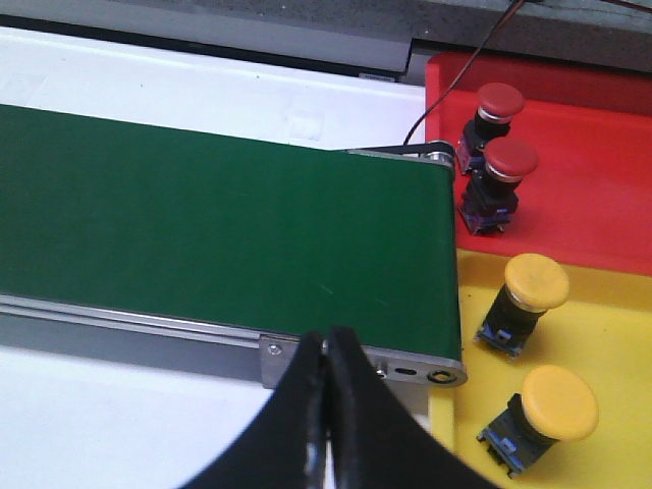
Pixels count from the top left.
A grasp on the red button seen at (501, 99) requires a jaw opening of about 3 cm.
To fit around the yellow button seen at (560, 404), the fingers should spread 4 cm.
